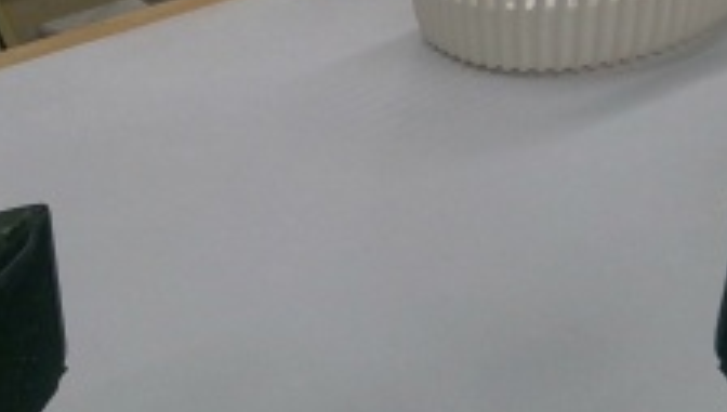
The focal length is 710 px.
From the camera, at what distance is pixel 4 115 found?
1.116 feet

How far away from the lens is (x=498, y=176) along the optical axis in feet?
0.81

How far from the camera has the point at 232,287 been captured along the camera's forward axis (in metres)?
0.22

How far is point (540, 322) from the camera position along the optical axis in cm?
19.3

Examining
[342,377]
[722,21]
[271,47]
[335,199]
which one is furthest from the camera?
[271,47]

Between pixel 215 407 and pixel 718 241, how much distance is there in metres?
0.15

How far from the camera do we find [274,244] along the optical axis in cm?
23.3

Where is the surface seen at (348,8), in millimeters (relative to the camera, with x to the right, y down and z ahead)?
(-9, -111, 392)

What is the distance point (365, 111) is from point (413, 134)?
30mm

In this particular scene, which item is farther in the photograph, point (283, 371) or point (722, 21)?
point (722, 21)

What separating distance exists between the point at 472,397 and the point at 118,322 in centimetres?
10.8

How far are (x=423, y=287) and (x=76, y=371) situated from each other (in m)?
0.10

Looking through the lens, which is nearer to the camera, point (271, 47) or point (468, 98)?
point (468, 98)

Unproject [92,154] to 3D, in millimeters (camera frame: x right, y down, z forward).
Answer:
(-118, -23, 299)

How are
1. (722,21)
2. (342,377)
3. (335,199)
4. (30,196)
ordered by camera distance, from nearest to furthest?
(342,377)
(335,199)
(30,196)
(722,21)

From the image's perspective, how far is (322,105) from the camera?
0.30 m

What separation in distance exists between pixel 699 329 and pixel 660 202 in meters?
0.05

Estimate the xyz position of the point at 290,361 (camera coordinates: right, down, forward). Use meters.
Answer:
(-0.020, 0.042, 0.191)

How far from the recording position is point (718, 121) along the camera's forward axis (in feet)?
0.84

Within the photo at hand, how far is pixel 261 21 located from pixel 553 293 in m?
0.26

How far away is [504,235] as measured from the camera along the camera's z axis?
223 millimetres

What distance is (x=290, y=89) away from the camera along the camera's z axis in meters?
0.32

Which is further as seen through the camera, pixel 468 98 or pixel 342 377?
pixel 468 98
